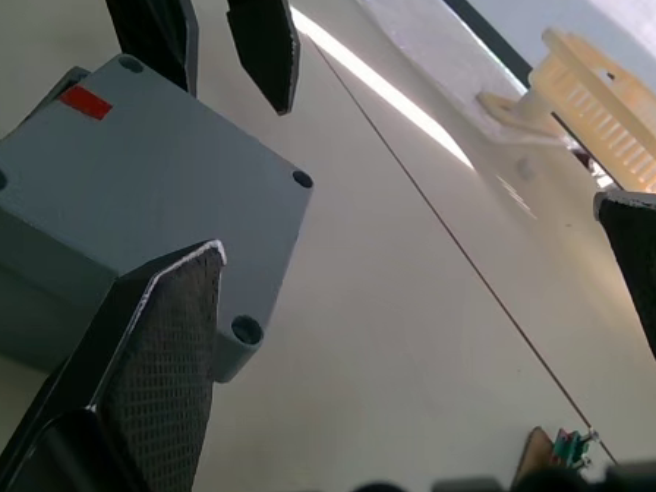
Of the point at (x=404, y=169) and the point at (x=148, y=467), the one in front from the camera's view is the point at (x=148, y=467).
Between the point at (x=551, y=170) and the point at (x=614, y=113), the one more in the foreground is the point at (x=614, y=113).
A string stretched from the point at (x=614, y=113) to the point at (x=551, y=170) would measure 10.8 cm.
